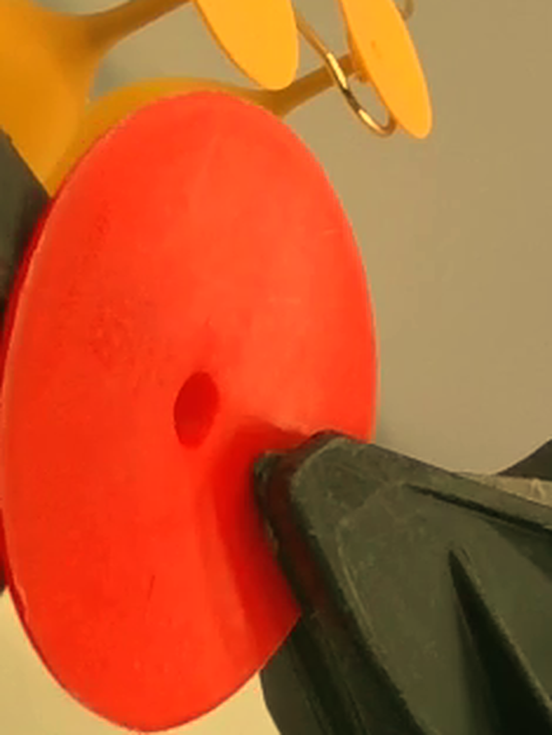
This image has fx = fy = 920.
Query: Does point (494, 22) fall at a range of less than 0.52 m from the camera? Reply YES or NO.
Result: NO
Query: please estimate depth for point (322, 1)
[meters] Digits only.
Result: 0.732
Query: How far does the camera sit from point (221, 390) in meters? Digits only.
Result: 0.112
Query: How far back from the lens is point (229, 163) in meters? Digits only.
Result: 0.107
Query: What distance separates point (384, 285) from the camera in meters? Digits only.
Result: 0.925
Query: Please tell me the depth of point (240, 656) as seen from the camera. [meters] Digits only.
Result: 0.121
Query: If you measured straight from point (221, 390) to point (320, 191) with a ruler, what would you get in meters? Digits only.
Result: 0.030
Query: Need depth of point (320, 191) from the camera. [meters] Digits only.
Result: 0.121
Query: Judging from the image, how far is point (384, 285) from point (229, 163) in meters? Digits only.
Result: 0.828
